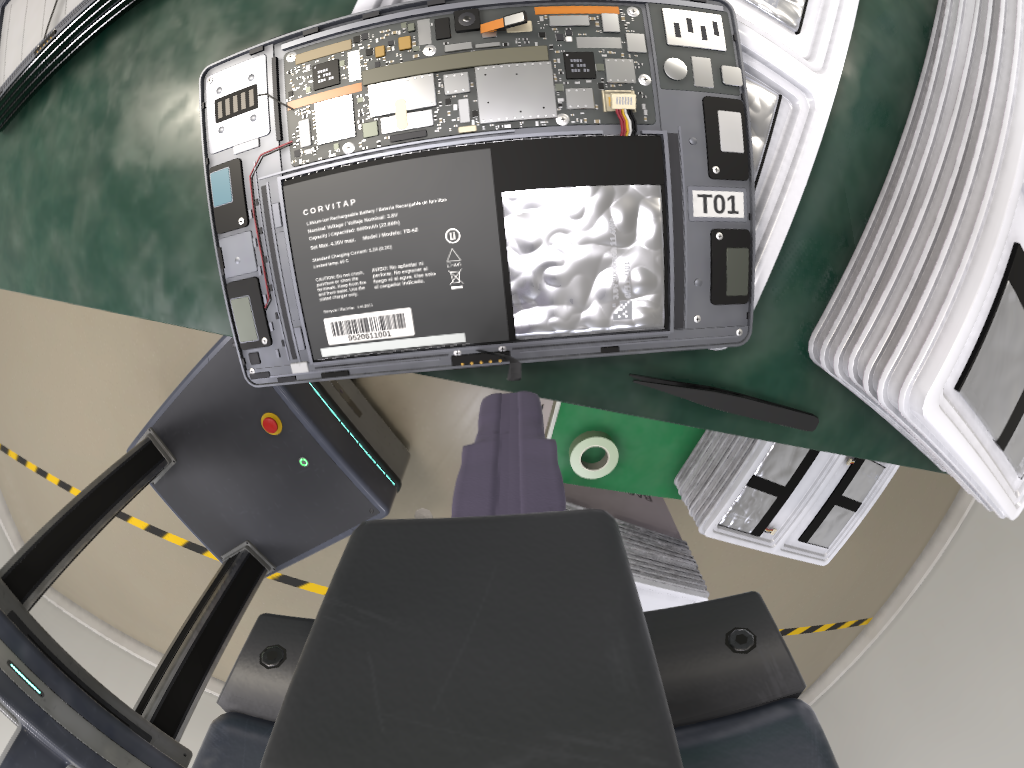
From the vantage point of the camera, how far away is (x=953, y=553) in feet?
3.758

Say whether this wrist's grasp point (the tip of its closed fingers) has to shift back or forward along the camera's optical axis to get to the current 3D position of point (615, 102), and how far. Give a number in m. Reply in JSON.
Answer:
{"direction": "back", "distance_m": 0.026}

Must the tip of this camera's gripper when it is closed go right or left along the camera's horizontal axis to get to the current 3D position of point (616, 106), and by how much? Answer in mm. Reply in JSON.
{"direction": "right", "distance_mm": 39}

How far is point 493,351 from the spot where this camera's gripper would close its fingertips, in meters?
0.032

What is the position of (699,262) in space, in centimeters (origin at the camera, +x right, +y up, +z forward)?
(7.9, 5.1, 17.3)

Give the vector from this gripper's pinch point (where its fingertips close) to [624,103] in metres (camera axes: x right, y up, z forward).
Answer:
(0.042, 0.116, -0.026)

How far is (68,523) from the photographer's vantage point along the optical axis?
1.641 feet

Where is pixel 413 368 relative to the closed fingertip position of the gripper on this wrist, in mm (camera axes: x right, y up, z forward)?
(-42, 17, 22)

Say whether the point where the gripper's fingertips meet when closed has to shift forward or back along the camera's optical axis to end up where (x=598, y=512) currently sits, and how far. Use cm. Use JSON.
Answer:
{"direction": "back", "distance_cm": 12.0}

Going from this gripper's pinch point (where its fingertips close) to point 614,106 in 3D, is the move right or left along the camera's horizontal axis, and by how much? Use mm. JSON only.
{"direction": "right", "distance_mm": 38}

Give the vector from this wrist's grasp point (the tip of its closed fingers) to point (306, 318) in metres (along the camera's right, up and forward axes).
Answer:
(-0.090, 0.039, 0.013)

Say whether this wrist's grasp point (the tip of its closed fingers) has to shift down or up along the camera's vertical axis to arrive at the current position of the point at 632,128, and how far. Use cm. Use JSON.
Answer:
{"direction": "up", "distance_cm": 11.0}

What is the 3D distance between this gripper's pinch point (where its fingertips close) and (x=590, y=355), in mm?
44

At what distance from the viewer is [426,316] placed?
181 millimetres

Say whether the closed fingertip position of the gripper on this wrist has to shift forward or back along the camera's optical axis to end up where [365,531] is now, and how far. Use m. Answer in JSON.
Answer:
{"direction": "back", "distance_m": 0.121}

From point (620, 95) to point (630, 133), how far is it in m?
0.017

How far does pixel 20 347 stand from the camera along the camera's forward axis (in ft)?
3.196

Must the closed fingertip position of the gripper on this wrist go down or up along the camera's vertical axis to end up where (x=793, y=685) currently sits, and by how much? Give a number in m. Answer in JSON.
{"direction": "down", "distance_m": 0.028}
